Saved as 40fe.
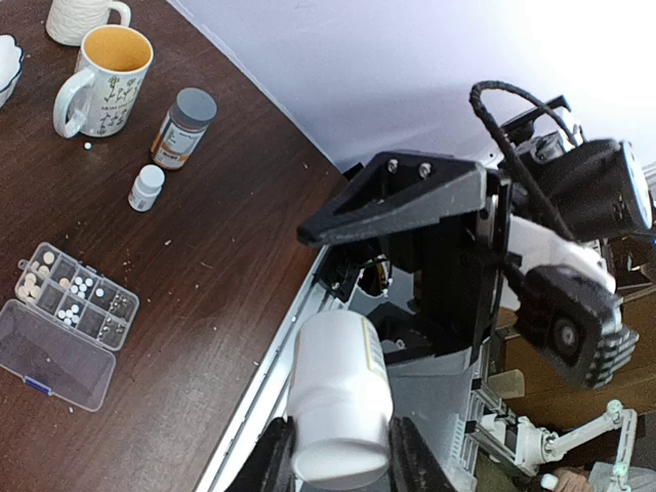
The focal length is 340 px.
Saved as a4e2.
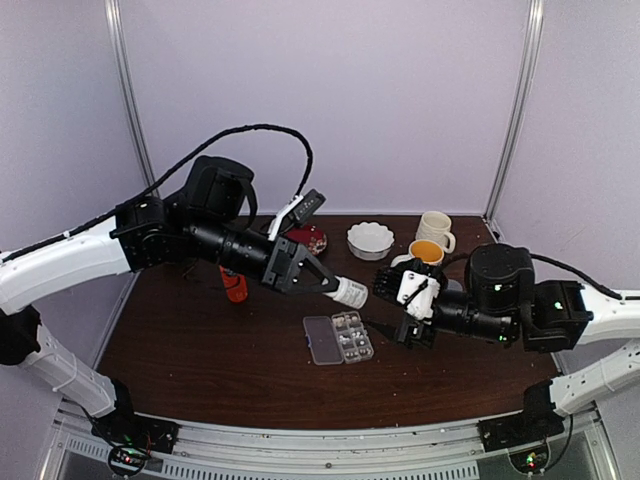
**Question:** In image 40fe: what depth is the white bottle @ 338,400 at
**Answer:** ~8.8 centimetres.

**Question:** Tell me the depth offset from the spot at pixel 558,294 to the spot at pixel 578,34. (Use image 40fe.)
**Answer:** ~28.1 centimetres.

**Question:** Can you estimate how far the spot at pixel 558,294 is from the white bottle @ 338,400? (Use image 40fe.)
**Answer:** ~9.3 centimetres.

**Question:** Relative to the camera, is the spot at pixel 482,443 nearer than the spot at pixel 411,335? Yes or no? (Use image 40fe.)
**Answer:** No.

